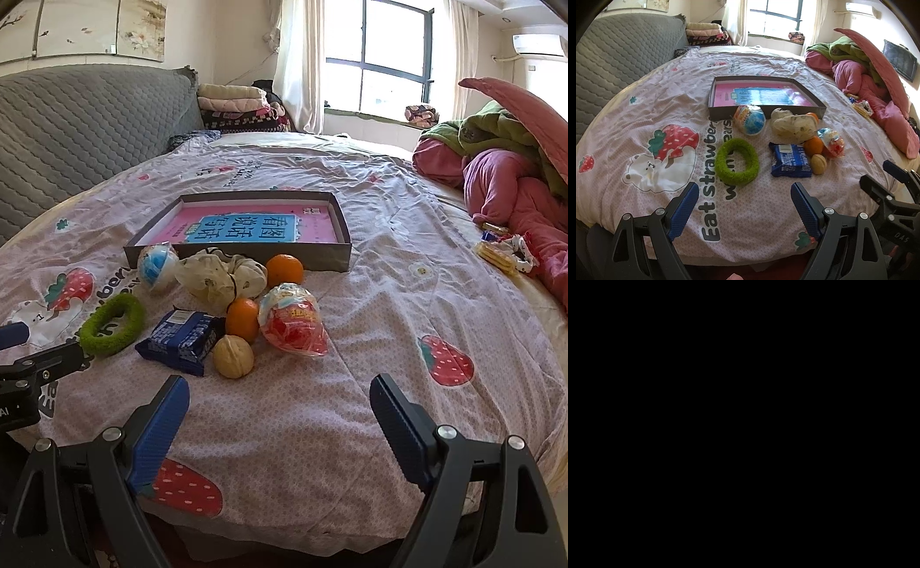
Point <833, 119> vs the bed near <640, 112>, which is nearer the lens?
the bed near <640, 112>

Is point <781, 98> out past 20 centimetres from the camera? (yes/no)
yes

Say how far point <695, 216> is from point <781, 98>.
37.1 centimetres

